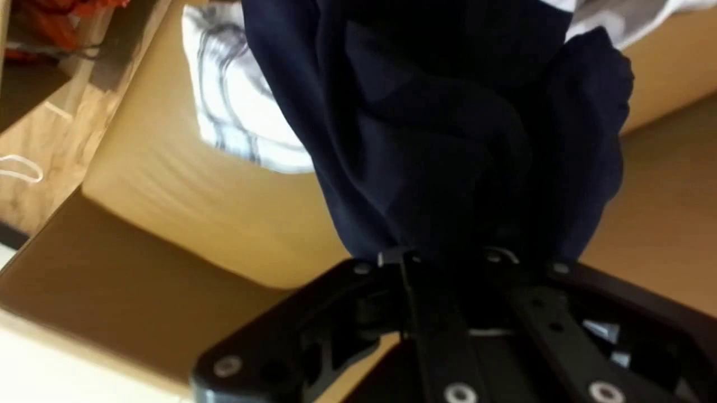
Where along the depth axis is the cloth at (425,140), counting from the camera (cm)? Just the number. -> 13.4
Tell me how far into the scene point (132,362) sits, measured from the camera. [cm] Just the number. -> 81.6
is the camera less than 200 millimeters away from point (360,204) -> yes
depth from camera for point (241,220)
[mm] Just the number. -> 778
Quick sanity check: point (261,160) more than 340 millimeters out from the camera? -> yes
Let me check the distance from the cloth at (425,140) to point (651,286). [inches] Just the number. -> 16.4
